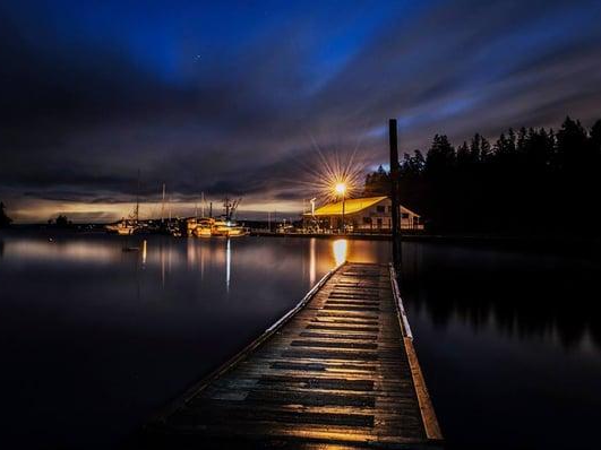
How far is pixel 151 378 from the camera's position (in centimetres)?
1302

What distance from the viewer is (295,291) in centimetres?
3350

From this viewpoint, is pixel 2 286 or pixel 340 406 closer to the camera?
pixel 340 406

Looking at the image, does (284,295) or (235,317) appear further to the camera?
(284,295)

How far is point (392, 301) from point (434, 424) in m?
11.9

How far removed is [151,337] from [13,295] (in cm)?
1871

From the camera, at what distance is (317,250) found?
70.6 m

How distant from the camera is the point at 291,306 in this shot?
27.0m

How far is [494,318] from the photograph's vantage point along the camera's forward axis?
22237 mm

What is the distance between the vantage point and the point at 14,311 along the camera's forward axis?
24.8 meters

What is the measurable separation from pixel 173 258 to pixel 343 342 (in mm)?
56384

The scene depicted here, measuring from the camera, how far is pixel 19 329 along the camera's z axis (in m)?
19.9

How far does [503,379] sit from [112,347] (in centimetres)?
1314

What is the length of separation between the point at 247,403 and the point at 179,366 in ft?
22.8

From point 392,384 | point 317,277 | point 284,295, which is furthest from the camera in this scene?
point 317,277

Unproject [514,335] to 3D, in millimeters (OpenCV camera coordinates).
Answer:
(8804, 4548, 18729)

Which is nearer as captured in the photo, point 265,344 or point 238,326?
point 265,344

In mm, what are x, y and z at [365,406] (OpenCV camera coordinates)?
(1111, 3130, 7862)

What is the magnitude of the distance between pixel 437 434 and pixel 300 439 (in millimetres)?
2030

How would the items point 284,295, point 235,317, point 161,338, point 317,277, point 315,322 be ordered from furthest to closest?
point 317,277
point 284,295
point 235,317
point 161,338
point 315,322

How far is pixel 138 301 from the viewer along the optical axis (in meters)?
28.0

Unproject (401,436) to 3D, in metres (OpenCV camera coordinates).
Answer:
(1.51, 3.18, 6.83)

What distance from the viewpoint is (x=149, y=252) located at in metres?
79.0
